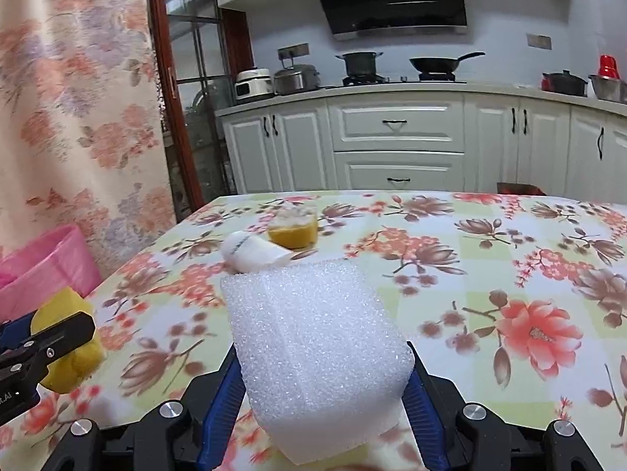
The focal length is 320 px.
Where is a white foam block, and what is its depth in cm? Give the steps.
Location: (325, 359)
Endpoints: (243, 375), (401, 336)
Size in the image = sqrt((401 - 243)**2 + (375 - 336)**2) = 163 px
Physical size ~ 5.1 cm
Distance = focal length * physical size / size in the image = 320 * 5.1 / 163 = 10.0 cm
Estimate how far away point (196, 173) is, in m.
1.930
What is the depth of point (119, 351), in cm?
24.7
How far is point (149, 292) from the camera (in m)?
0.328
